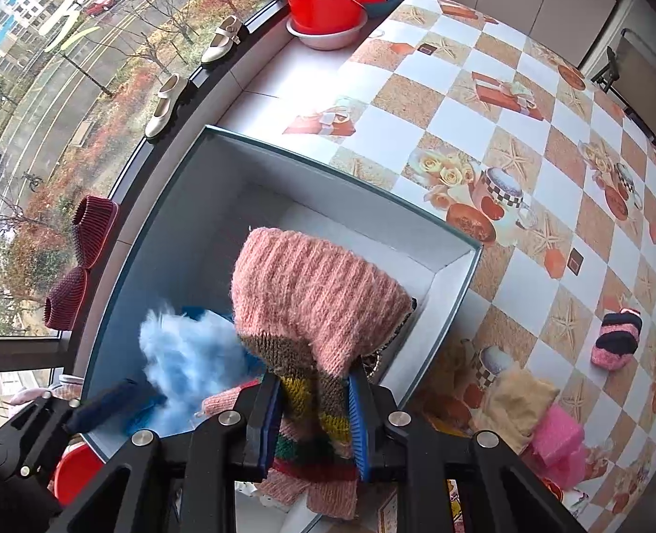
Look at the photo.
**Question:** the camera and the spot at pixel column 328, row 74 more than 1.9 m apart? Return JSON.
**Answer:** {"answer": false}

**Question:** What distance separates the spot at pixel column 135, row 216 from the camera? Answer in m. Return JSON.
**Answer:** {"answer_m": 0.821}

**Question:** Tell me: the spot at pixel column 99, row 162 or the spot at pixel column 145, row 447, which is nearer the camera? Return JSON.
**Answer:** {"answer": "spot at pixel column 145, row 447"}

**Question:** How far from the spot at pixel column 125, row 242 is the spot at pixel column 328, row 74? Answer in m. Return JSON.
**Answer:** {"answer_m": 0.970}

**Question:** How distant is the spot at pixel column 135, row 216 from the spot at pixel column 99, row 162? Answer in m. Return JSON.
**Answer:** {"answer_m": 1.921}

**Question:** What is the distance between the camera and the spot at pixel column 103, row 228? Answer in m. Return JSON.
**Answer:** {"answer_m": 0.708}

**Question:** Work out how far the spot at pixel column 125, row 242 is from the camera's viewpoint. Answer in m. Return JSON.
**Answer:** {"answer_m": 0.819}

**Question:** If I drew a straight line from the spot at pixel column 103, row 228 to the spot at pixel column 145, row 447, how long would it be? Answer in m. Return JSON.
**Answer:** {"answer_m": 0.940}

